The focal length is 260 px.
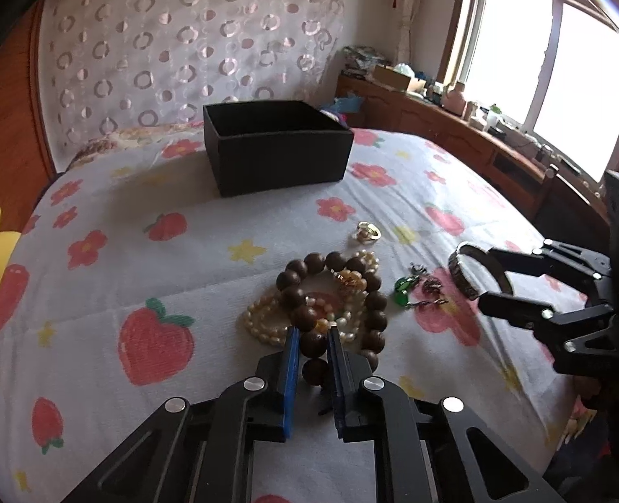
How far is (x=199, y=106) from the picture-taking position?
5.357 feet

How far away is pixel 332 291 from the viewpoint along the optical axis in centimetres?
15.7

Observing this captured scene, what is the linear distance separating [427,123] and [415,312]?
1598 mm

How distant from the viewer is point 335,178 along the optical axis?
0.257 m

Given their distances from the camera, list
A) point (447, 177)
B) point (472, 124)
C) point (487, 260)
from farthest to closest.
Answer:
1. point (472, 124)
2. point (447, 177)
3. point (487, 260)

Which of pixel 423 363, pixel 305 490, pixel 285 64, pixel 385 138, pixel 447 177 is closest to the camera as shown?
pixel 305 490

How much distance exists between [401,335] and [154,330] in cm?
14.6

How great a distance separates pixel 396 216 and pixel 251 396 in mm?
207

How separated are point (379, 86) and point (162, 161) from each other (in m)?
1.860

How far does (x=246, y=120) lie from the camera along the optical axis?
280 millimetres

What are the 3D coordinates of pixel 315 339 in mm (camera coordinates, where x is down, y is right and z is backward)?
(42, 3, -119)

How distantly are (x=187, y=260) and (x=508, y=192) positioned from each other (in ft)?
4.624

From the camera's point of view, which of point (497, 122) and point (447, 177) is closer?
point (447, 177)

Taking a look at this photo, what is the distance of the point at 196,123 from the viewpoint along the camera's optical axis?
1.129 metres

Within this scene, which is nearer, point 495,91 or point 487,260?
point 487,260

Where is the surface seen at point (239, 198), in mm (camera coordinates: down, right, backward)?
(-47, -62, -218)

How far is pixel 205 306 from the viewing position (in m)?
0.140

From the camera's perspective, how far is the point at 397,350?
5.32 inches

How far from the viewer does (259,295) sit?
0.151 meters

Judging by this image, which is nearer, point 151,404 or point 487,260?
point 151,404

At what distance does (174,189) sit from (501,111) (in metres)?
1.826

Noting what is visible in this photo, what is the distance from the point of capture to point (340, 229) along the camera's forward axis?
0.206 metres

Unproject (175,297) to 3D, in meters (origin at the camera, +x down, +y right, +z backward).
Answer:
(0.027, -0.082, -0.140)
